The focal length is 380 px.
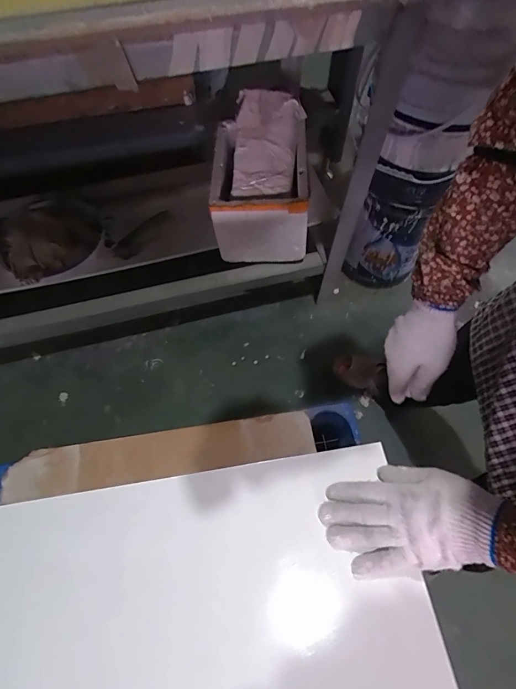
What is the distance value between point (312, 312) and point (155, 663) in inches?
36.25

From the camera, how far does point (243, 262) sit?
40.53 inches

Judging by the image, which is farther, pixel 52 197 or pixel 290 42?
pixel 52 197

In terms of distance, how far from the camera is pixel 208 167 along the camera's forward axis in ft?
3.90

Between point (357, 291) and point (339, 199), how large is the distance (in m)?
0.42

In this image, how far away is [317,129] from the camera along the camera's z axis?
1235 millimetres

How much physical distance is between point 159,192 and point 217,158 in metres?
0.30

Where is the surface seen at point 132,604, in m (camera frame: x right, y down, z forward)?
(-0.159, 0.329, 0.484)

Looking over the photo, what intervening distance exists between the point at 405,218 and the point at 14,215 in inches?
42.14

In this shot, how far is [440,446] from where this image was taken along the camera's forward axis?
1.09 meters

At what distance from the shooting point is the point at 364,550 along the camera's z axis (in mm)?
433

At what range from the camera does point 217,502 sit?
49.0cm

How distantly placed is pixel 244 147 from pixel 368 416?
0.76 meters

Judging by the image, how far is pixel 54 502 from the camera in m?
0.47

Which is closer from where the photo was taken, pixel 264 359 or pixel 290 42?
pixel 290 42

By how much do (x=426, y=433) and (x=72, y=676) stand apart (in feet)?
3.19

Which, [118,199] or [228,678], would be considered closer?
[228,678]

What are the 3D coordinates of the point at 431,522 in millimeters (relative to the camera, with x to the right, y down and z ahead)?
(179, 184, 395)

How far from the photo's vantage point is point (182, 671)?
18.32 inches

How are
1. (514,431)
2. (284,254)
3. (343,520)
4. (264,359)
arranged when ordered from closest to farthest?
(343,520) < (514,431) < (284,254) < (264,359)

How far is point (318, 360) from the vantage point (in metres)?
1.13

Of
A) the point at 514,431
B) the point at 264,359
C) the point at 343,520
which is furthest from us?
the point at 264,359

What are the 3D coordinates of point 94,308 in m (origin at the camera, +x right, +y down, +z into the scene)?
(-0.427, -0.095, 0.999)
